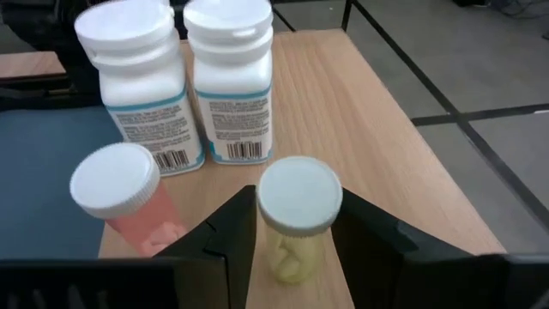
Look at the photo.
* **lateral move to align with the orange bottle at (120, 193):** Left by 6 cm.
